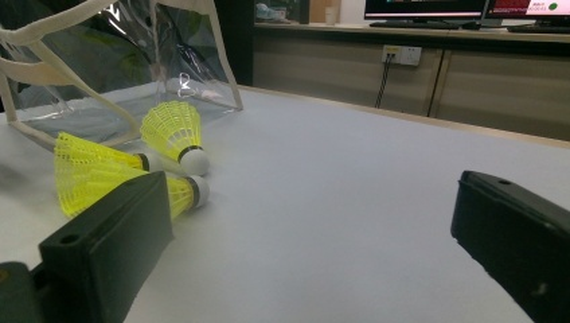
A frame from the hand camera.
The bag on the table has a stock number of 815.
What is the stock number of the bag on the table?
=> 815
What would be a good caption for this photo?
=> Three shuttlecocks lie beside a clear bag on a pale tabletop, seen between dark gripper fingers.
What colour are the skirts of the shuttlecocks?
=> The shuttlecock skirts are bright yellow.
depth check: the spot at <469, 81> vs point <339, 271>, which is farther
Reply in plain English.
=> The spot at <469, 81>.
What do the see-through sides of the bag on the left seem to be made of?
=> clear plastic
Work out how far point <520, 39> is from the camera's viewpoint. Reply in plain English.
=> It's about 1.152 meters away.
